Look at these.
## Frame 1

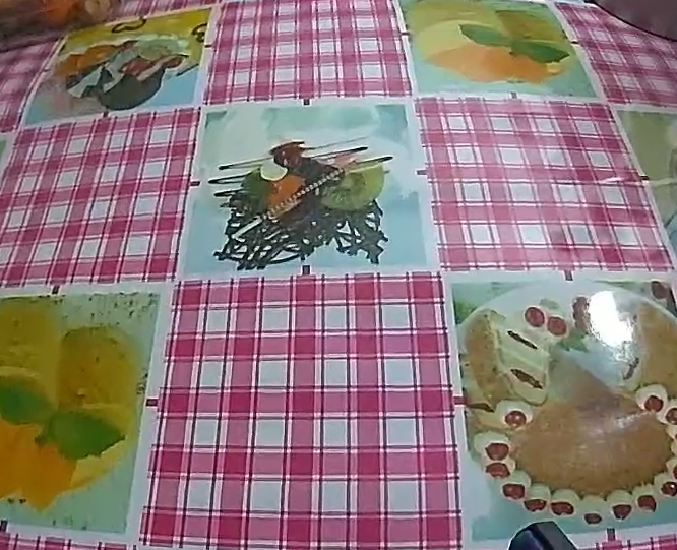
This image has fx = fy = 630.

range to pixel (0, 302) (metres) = 0.28
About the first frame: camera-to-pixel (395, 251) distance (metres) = 0.29
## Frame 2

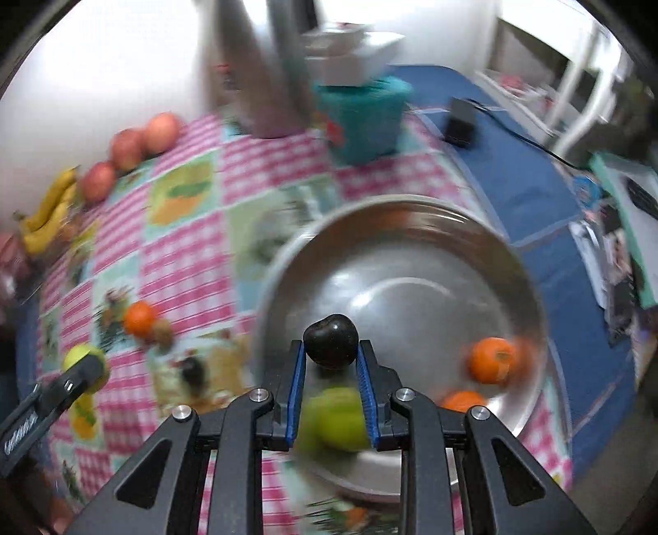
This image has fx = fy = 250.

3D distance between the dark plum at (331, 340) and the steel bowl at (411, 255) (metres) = 0.13
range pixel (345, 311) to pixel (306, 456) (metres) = 0.11
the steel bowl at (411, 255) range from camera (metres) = 0.21
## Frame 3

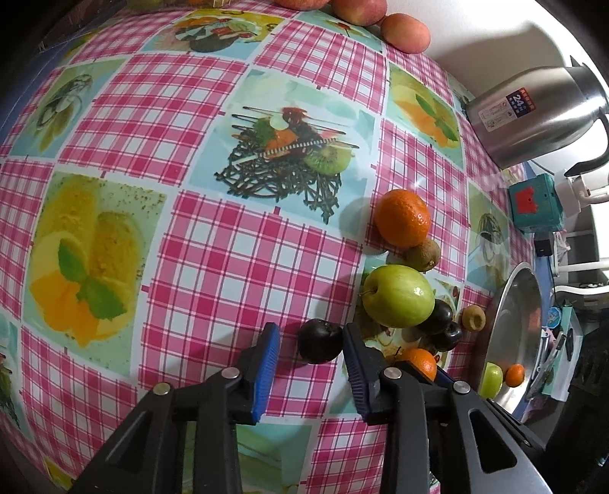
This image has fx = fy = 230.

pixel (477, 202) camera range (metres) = 0.21
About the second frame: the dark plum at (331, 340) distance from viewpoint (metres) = 0.11
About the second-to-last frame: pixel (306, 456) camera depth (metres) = 0.14
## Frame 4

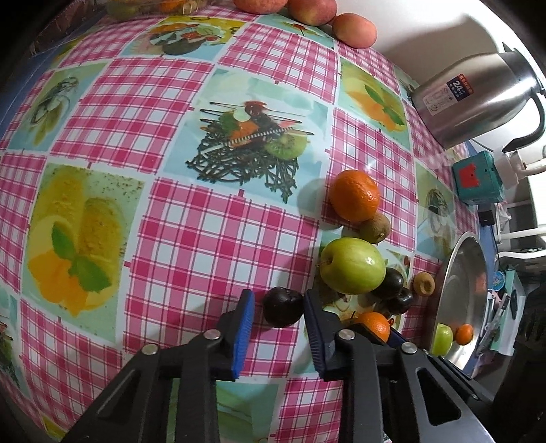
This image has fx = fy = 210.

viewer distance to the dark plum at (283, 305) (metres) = 0.12
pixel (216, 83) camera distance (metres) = 0.14
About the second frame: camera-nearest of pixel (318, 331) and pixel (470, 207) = pixel (318, 331)
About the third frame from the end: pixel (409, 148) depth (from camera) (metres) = 0.25
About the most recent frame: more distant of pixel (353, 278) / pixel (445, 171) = pixel (445, 171)
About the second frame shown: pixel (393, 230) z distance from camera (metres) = 0.20
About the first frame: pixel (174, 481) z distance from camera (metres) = 0.23
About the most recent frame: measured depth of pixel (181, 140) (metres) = 0.13
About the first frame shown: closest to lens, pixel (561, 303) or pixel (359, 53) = pixel (561, 303)
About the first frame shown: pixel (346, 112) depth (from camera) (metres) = 0.35
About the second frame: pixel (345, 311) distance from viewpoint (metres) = 0.20
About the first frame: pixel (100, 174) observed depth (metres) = 0.33
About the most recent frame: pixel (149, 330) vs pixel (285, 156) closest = pixel (149, 330)
